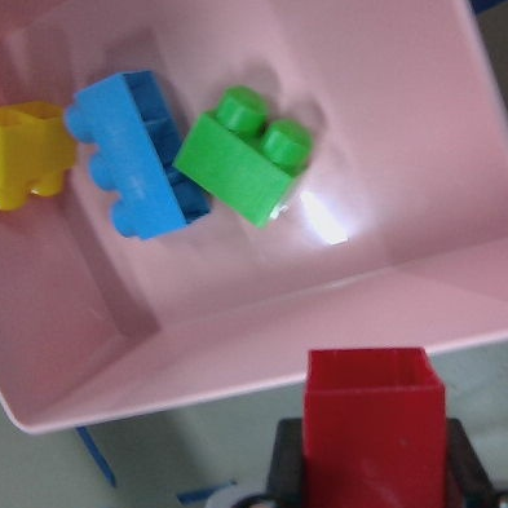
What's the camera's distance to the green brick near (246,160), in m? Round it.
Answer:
Close to 0.34 m.
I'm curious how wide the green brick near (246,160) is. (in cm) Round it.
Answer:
The green brick near (246,160): about 6 cm.
